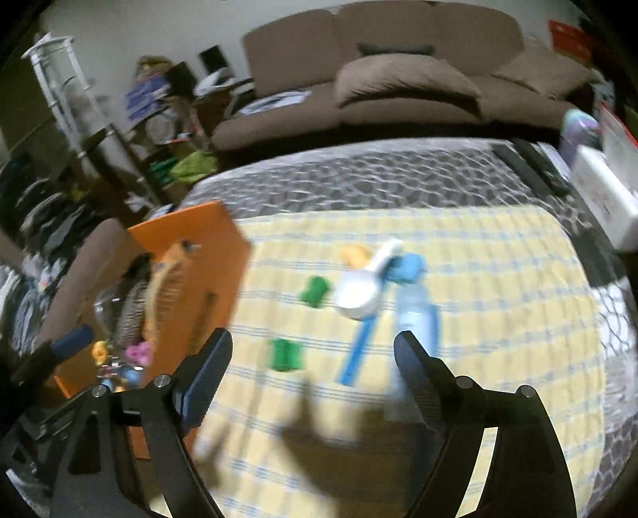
Toward which side of the frame must the bottle be moved to get to the green roll? Say left or right. left
Does the green roll measure less than 0.07 m in width? yep
